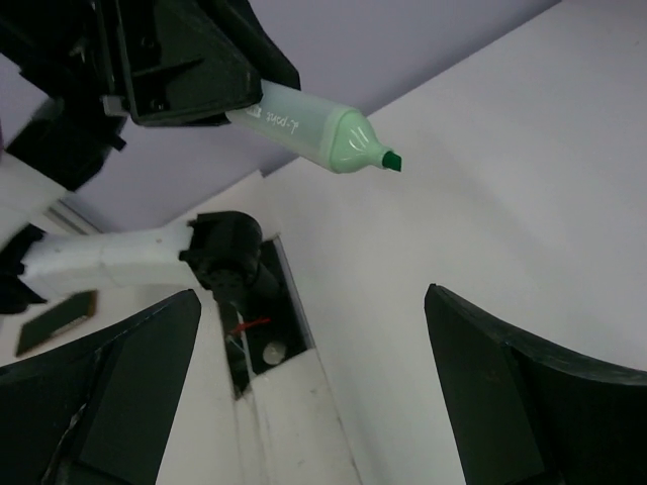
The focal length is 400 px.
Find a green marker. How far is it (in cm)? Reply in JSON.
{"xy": [327, 131], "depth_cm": 13.9}
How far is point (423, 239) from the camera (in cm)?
48.4
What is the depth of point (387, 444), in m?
0.36
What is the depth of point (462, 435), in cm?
11.3
